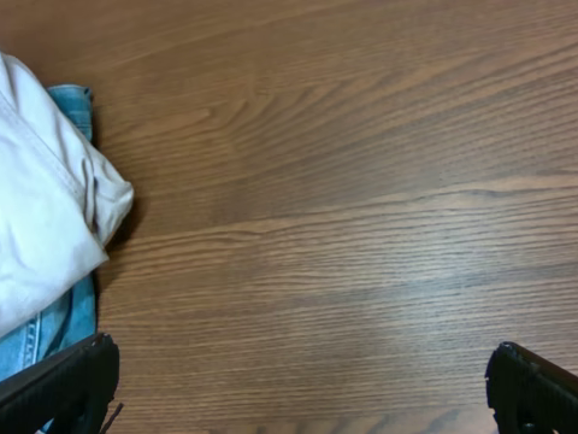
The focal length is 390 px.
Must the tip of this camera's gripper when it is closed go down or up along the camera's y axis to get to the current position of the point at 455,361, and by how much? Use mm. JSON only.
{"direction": "down", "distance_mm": 70}

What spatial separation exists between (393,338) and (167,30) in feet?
1.263

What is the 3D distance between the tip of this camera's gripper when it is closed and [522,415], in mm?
49

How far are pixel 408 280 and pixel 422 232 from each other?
0.040 metres

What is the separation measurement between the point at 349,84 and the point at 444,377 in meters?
0.258

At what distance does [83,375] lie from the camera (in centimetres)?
8.3

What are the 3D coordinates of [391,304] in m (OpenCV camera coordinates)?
(0.079, 0.067, 0.295)

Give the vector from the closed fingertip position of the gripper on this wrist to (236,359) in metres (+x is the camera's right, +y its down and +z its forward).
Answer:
(-0.044, 0.078, 0.213)

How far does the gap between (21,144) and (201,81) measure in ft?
0.559

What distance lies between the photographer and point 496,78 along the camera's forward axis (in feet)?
1.086

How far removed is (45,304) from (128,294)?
0.206 feet

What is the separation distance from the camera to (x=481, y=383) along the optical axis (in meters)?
0.267

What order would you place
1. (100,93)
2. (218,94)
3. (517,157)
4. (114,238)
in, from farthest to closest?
(100,93) → (218,94) → (114,238) → (517,157)

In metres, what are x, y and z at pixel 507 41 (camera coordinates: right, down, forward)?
(0.196, -0.157, 0.339)

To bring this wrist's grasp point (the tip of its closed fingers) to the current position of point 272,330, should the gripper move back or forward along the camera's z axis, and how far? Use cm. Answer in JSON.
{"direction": "forward", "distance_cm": 21.4}

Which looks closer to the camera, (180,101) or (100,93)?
(180,101)

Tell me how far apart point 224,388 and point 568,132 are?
1.123ft

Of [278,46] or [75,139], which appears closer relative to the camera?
[75,139]

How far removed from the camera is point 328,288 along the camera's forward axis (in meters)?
0.309

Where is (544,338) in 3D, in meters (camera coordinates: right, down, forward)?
(0.181, 0.086, 0.266)

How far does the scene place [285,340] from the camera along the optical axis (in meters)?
0.305

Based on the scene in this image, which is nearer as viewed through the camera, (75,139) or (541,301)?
(541,301)

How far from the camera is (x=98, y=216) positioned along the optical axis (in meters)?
0.316

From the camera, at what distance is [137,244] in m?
0.357

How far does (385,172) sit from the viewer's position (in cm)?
32.7

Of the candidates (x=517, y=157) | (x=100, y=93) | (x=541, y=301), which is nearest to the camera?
(x=541, y=301)

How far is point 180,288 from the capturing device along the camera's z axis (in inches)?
13.23
